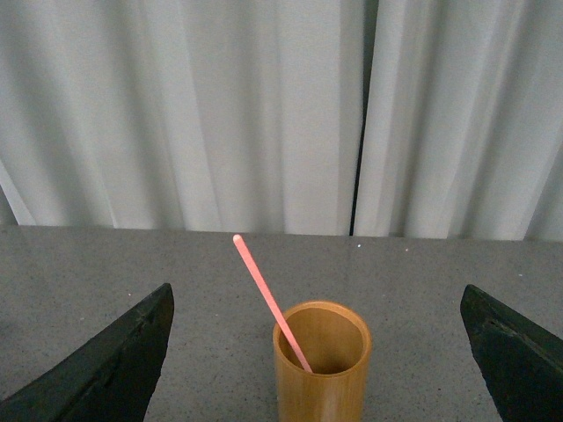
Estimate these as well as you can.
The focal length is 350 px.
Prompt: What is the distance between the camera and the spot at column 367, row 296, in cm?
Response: That's 50.0 cm.

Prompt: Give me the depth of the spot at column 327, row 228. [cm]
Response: The depth is 63.0 cm.

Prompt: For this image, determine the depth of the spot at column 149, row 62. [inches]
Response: 21.1 in or so.

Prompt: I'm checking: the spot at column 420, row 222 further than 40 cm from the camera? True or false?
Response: True

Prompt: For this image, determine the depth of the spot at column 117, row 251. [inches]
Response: The spot at column 117, row 251 sits about 23.8 in away.

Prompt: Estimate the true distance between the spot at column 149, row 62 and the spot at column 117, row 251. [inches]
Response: Somewhere around 12.4 in.

